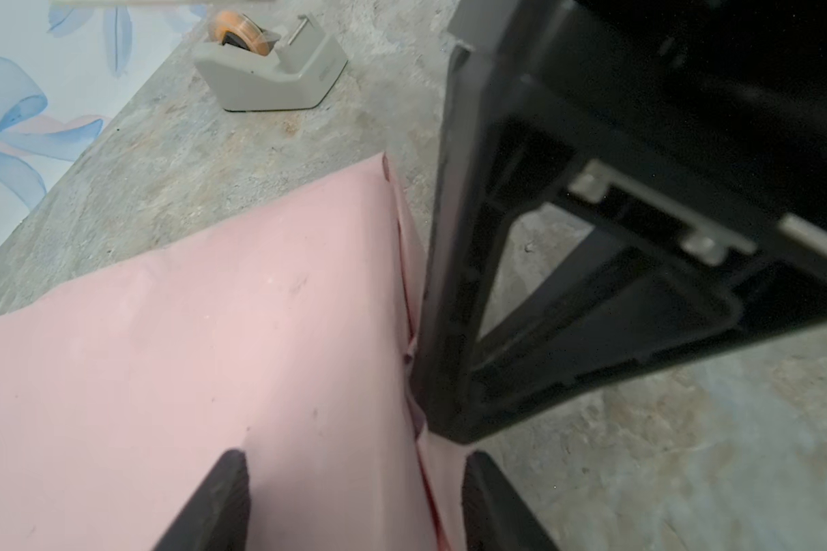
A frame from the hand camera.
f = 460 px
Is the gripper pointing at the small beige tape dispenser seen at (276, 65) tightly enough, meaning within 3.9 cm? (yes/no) No.
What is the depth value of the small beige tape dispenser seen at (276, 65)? Looks like 32.4 cm.
